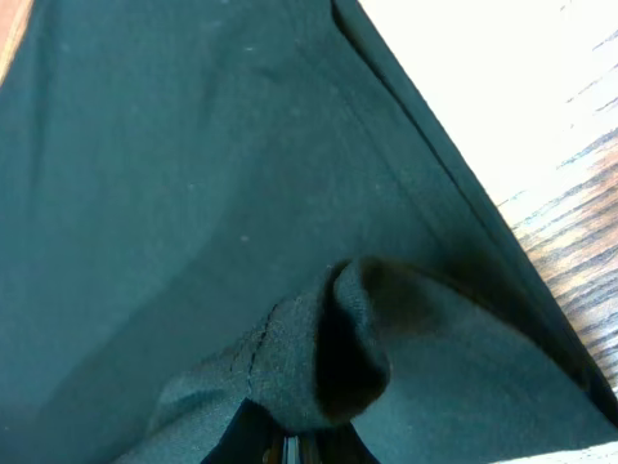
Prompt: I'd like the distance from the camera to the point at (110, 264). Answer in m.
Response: Approximately 0.27 meters.

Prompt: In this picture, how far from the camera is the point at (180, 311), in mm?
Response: It's about 246 millimeters away.

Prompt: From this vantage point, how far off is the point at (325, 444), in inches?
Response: I'd estimate 2 inches.

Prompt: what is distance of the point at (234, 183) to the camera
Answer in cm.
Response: Close to 21 centimeters.

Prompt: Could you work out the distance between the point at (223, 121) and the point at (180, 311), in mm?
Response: Around 115 millimeters, point to point.

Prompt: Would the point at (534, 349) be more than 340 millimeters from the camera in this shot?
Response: Nope.

